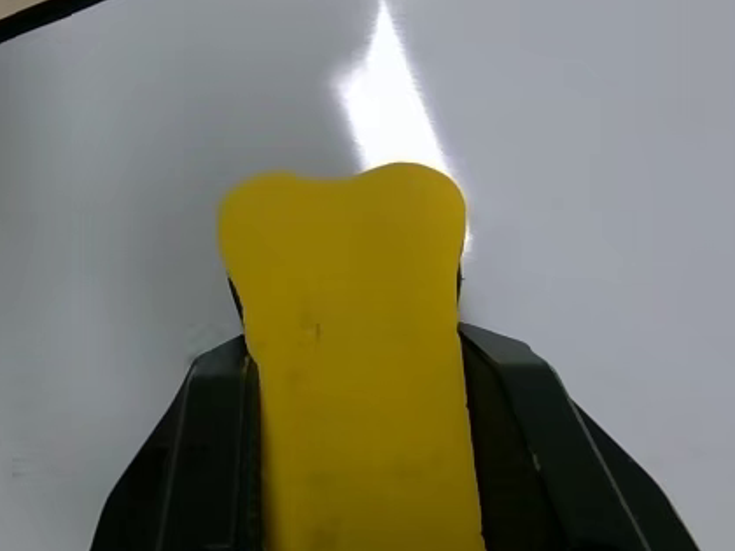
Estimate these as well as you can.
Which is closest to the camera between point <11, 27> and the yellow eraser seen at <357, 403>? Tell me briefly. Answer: The yellow eraser seen at <357, 403>.
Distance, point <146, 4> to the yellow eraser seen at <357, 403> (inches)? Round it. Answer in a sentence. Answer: It comes to 4 inches.
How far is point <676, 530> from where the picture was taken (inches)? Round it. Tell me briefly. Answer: Close to 3 inches.
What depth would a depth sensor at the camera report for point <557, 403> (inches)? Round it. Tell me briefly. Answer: Maybe 3 inches.
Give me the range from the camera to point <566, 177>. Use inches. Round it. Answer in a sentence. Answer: It's roughly 5 inches from the lens.
